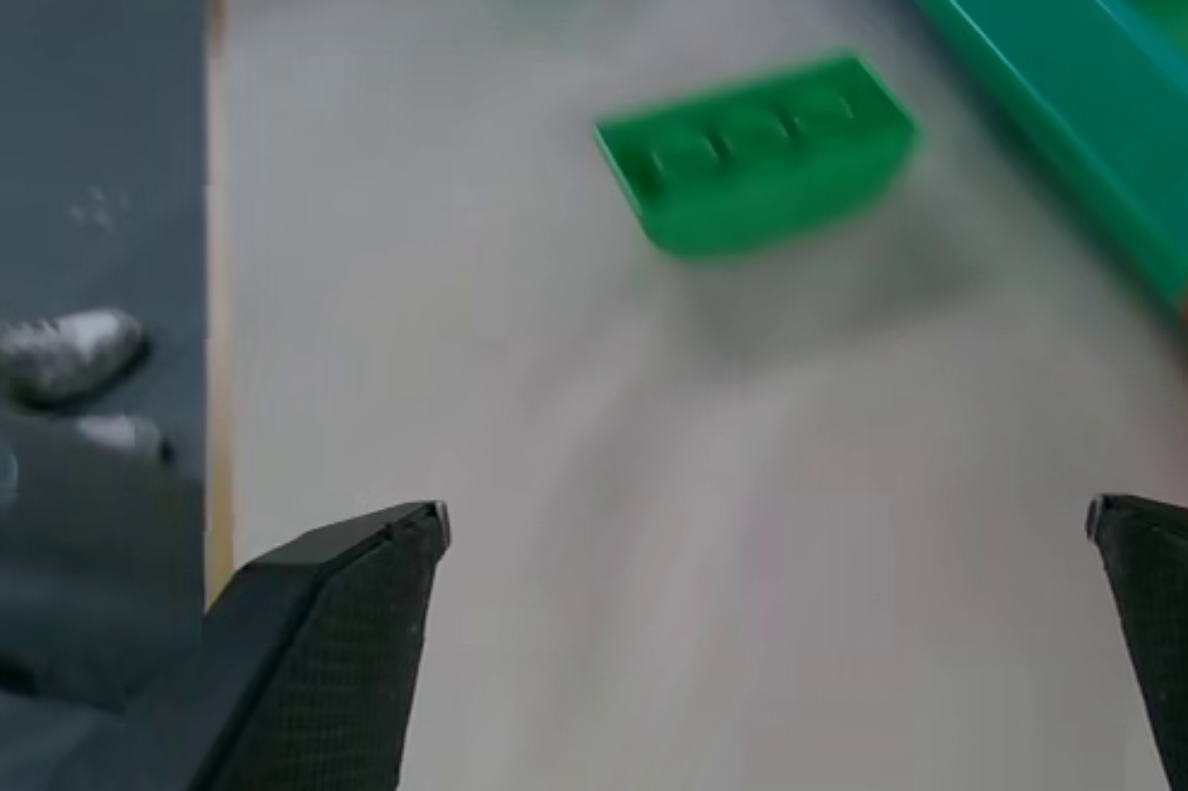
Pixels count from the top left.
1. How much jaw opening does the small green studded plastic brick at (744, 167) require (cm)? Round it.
3 centimetres
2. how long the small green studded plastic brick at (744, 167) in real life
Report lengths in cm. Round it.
6 centimetres
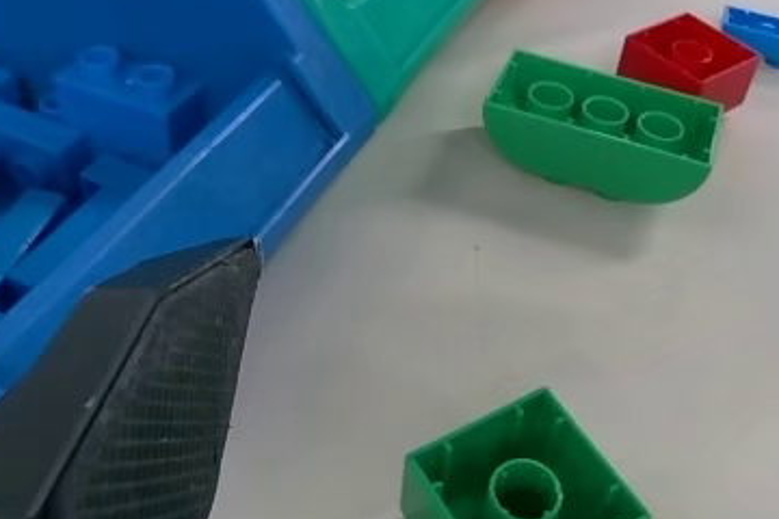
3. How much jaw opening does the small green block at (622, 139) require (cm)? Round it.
3 centimetres
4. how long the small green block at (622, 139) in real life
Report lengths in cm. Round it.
6 centimetres
